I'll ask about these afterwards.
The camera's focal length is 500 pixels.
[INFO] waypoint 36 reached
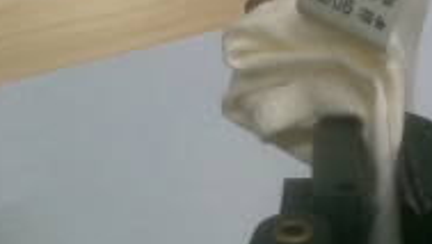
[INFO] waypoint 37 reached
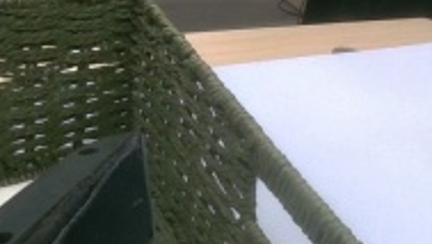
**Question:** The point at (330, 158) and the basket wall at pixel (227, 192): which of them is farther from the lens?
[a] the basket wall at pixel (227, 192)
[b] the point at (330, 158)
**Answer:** [b]

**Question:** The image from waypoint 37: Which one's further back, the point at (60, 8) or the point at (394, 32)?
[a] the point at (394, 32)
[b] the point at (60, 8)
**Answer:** [a]

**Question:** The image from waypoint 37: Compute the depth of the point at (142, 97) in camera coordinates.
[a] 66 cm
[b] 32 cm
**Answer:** [b]

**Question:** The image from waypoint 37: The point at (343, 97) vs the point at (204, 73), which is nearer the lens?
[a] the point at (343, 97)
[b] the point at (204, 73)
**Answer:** [b]

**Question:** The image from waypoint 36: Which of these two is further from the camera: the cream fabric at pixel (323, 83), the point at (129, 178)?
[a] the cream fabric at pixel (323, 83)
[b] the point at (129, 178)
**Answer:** [b]

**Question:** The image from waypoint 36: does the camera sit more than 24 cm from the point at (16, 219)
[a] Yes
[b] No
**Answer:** [a]

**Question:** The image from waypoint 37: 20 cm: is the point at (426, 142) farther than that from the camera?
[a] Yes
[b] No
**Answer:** [a]

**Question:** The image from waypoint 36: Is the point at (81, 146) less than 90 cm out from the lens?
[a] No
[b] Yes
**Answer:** [b]

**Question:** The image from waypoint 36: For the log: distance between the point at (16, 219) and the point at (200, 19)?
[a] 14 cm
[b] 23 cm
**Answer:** [b]

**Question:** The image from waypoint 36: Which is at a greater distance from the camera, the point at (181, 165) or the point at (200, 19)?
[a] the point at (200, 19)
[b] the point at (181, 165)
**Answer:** [a]

